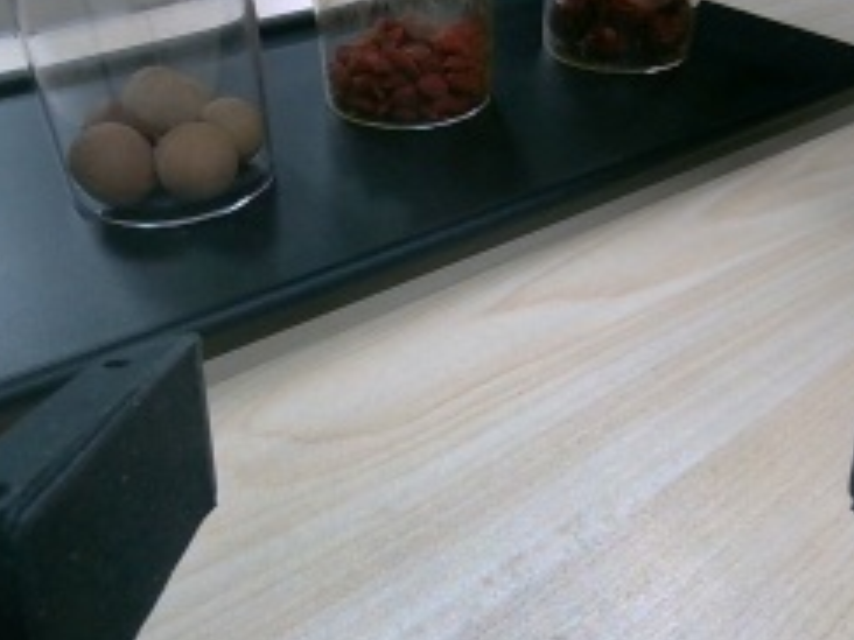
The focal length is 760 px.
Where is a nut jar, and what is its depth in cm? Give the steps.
Position in the image: (152, 85)
Edge pixels: (32, 66), (253, 30)
Apparent size = sqrt((253 - 32)^2 + (66 - 30)^2) = 224 px
True size: about 5.8 cm
Depth = focal length * true size / apparent size = 760 * 5.8 / 224 = 19.7 cm
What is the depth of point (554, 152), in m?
0.27
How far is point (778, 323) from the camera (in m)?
0.20
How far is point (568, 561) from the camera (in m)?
0.15
